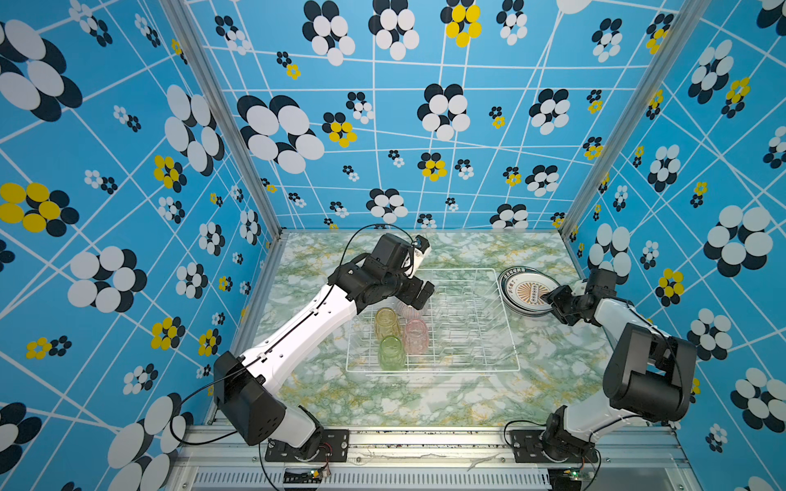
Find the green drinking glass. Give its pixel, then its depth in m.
(392, 356), 0.791 m
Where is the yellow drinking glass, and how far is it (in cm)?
(387, 323), 84.3 cm
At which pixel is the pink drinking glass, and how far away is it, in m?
(416, 336), 0.829 m
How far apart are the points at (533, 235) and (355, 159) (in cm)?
75.2
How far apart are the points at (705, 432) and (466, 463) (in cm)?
54.5
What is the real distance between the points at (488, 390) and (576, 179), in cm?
78.5
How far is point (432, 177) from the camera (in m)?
1.087
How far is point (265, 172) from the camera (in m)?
1.050
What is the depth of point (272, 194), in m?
1.124
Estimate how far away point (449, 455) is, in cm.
74.0
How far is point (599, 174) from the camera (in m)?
1.019
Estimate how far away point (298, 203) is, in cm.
116.4
